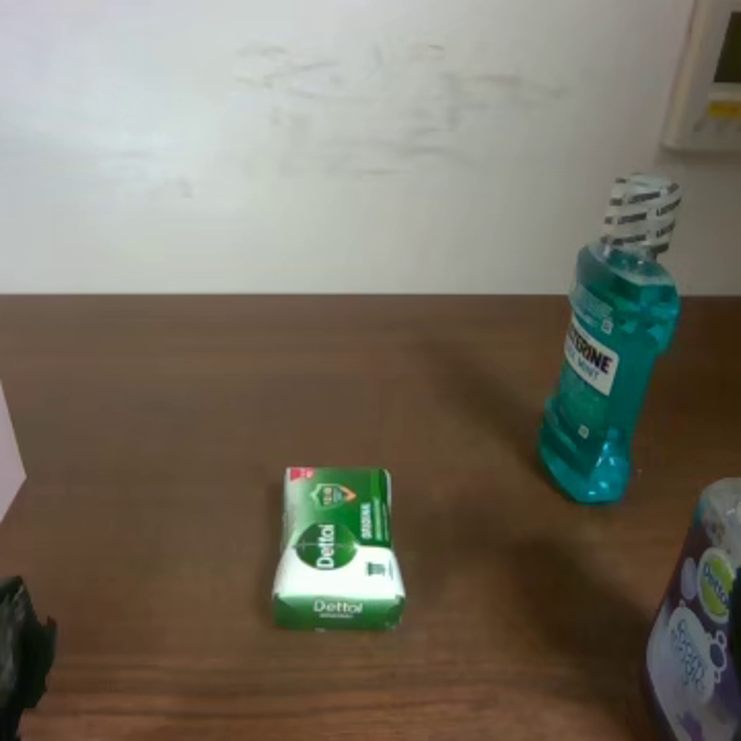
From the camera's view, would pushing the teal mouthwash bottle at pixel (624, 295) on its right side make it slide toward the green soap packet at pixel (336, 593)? yes
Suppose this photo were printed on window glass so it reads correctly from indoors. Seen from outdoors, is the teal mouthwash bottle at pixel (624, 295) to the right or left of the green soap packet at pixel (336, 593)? left
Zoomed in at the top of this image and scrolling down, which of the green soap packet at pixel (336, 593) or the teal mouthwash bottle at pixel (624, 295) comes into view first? the teal mouthwash bottle
